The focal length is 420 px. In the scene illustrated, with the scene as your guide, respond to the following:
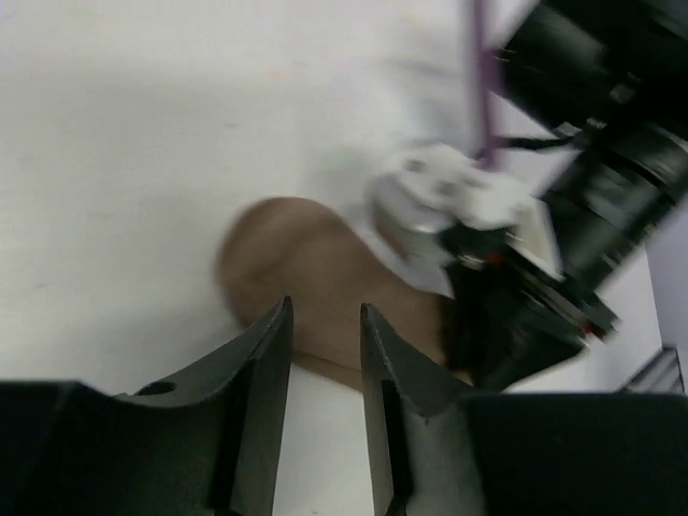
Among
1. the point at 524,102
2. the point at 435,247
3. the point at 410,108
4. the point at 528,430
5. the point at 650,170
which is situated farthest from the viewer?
the point at 410,108

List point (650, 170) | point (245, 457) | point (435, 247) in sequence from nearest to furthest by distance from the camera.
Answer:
point (245, 457)
point (435, 247)
point (650, 170)

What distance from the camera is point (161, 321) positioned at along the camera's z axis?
182mm

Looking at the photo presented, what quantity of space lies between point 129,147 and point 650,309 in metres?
0.674

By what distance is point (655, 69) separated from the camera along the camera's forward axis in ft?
0.589

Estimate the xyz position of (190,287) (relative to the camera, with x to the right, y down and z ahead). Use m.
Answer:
(-0.069, 0.012, 0.192)

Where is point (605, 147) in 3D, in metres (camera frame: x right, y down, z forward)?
(0.125, -0.054, 0.197)

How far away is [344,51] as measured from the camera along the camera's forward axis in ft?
0.875

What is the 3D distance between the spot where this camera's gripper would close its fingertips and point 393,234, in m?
0.045

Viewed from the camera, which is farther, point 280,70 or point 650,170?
point 280,70

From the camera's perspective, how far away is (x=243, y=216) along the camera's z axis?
0.211 m

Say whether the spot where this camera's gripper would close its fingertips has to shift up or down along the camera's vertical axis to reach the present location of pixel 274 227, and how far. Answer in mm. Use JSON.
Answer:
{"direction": "up", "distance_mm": 35}

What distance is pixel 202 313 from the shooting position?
194 mm

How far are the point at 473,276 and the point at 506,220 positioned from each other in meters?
0.063

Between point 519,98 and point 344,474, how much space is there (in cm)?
21.9

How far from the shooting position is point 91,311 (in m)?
0.166

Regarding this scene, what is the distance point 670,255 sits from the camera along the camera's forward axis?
1.952ft

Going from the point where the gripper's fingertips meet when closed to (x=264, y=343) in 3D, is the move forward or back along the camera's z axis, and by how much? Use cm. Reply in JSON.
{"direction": "back", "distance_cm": 4.8}

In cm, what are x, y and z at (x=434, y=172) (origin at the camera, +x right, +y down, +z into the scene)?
(3.6, -3.5, 16.5)

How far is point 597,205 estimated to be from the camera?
0.194 meters

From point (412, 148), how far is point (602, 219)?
14.0 centimetres

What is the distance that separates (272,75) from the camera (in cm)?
23.1

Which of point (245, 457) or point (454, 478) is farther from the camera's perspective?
point (245, 457)

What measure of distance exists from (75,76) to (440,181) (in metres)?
0.154

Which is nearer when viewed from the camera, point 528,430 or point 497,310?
point 528,430

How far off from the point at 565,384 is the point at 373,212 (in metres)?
0.333

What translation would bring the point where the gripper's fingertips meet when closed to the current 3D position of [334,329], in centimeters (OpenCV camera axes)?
(0.2, 1.9, 7.6)
